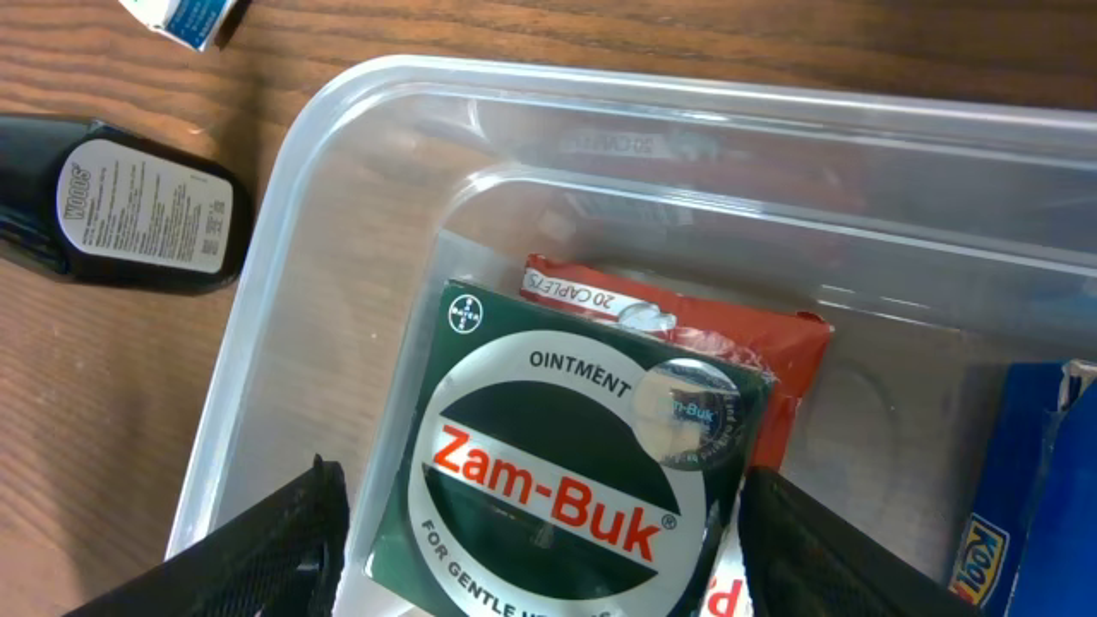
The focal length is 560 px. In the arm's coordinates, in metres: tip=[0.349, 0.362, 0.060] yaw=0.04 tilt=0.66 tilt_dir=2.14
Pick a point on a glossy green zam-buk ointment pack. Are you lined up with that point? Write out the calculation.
Glossy green zam-buk ointment pack: at (566, 480)
Where the gripper would land, going straight down: (546, 507)
Gap right in the image ≈ 0.003 m
Gap up in the image ≈ 0.005 m
Image right, in the arm's axes = (cos(yaw), sin(yaw)) = (cos(0.04), sin(0.04)) = (0.999, 0.040)
Image up, in the arm's axes = (-sin(yaw), cos(yaw)) = (-0.040, 0.999)
Move = gap right × image right + gap up × image up = 0.003 × (0.999, 0.040) + 0.005 × (-0.040, 0.999) = (0.003, 0.005) m
Goal = tip + move = (0.349, 0.362) + (0.003, 0.005) = (0.352, 0.367) m
Length of the move = √(0.003² + 0.005²) = 0.006 m
Lined up (within 0.02 m)? 0.006 < 0.02, so yes
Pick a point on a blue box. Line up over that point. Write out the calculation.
Blue box: at (1029, 497)
Where the gripper would land, going straight down: (546, 507)
Gap right in the image ≈ 0.082 m
Gap up in the image ≈ 0.001 m
Image right, in the arm's axes = (cos(yaw), sin(yaw)) = (cos(0.04), sin(0.04)) = (0.999, 0.040)
Image up, in the arm's axes = (-sin(yaw), cos(yaw)) = (-0.040, 0.999)
Move = gap right × image right + gap up × image up = 0.082 × (0.999, 0.040) + 0.001 × (-0.040, 0.999) = (0.082, 0.004) m
Goal = tip + move = (0.349, 0.362) + (0.082, 0.004) = (0.431, 0.366) m
Length of the move = √(0.082² + 0.004²) = 0.082 m
Lined up to begin with (within 0.02 m)? 0.082 ≥ 0.02, so no
